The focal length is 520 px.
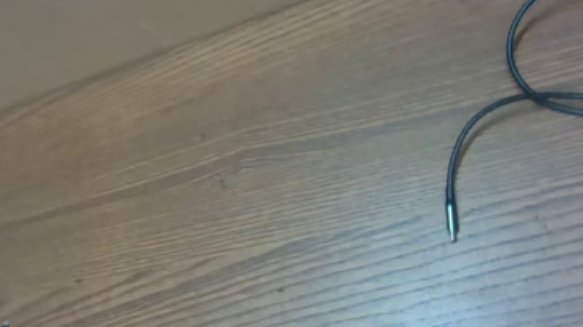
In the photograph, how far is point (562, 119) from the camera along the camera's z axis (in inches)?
17.34

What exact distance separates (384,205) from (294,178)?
0.088 meters

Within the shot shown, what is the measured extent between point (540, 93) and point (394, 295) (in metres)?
0.206

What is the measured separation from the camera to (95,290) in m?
0.510

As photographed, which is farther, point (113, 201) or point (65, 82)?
point (65, 82)

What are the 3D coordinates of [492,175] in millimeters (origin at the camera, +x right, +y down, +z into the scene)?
(161, 10, 439)

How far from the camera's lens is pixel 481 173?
442 millimetres

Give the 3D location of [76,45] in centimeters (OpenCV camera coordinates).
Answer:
(-24.5, -13.4, 57.6)

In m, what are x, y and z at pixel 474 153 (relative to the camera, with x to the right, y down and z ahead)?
(0.151, -0.008, 0.451)

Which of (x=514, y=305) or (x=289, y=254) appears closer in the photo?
(x=514, y=305)

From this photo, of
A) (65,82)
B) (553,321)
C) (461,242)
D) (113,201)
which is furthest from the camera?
(65,82)

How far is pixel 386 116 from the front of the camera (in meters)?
0.488

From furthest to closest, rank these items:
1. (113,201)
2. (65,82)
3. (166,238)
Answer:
1. (65,82)
2. (113,201)
3. (166,238)

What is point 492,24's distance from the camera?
49.1cm

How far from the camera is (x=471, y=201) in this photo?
0.436 metres

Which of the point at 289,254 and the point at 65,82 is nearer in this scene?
the point at 289,254

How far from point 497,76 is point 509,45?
29mm

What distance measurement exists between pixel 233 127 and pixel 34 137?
10.75 inches

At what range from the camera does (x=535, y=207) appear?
1.378ft

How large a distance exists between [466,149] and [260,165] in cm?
18.5

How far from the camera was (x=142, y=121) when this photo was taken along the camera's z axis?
57.6 cm

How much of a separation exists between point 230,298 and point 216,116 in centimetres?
19.3

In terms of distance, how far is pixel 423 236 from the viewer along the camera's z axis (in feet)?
1.433
